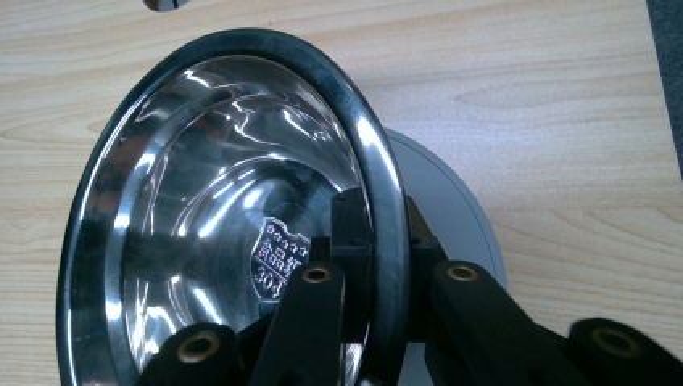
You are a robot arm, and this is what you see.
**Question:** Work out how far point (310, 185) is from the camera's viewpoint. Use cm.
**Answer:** 12.0

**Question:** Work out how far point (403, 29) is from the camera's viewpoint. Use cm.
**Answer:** 17.6

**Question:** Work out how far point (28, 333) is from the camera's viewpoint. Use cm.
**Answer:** 19.5

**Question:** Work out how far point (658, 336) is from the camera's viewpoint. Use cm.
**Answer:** 12.4

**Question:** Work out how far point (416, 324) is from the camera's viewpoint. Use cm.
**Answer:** 7.3

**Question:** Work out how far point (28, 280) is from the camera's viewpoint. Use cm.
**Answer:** 20.4

